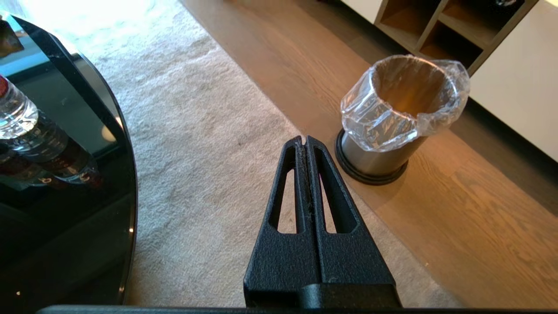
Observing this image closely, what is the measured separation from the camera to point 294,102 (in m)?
0.99

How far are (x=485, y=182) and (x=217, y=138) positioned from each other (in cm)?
84.6

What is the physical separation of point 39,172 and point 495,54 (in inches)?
40.61

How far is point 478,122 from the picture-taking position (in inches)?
38.41

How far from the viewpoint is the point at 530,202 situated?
844mm

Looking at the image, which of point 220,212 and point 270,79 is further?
point 270,79

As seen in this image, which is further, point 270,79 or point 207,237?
point 270,79

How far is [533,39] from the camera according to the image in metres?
0.68

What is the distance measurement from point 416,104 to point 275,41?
0.64 metres

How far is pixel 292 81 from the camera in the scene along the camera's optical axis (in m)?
1.04

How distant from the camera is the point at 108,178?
0.36 meters

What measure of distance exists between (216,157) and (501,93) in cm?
85.5

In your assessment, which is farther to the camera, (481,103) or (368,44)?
(368,44)

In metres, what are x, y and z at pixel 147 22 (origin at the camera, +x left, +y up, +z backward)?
(0.538, 0.570, -1.150)

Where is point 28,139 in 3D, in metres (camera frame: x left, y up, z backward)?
(0.330, 0.030, -0.369)

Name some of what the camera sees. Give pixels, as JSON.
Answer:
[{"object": "trash bin", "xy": [403, 109]}, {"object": "water bottle", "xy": [17, 114]}]

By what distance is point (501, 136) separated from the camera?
3.122 feet

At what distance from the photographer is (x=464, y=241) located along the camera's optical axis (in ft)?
2.57
